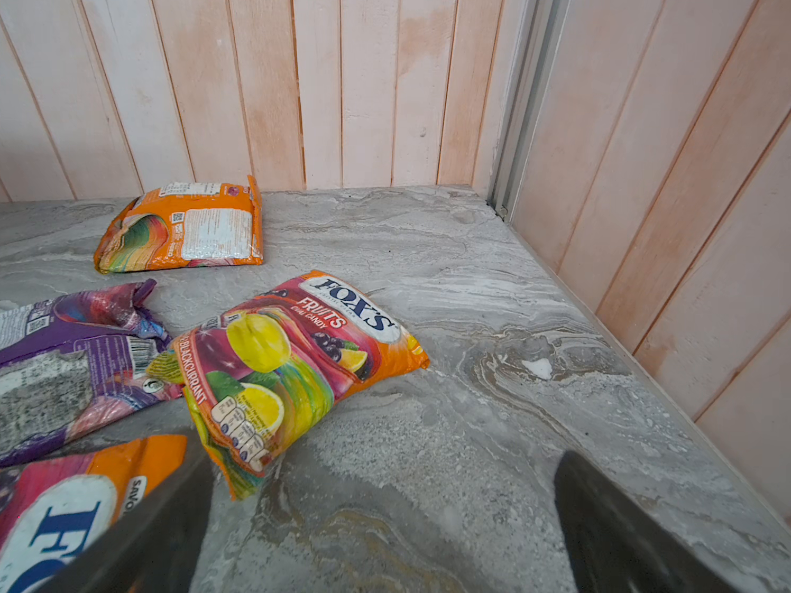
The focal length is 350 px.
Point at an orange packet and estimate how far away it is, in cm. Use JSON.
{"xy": [190, 224], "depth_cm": 34.9}
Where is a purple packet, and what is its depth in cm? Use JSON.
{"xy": [10, 385], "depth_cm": 20.1}
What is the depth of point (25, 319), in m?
0.239
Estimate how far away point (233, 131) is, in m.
0.435
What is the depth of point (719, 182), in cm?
26.6
